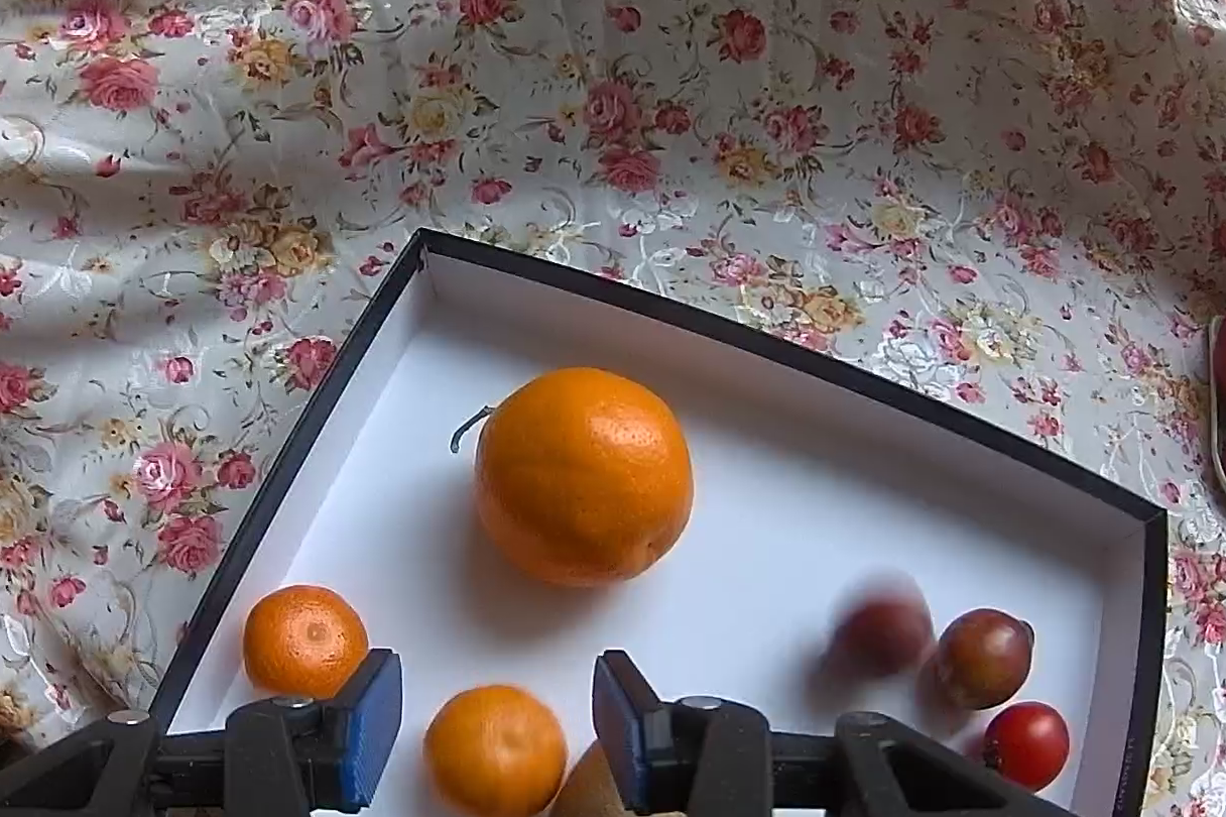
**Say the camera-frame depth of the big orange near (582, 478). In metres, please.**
0.203m

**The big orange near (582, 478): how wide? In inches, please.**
2.5in

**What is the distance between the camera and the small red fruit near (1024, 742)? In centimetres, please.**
19.2cm

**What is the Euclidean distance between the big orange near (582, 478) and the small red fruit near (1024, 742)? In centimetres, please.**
17.2cm

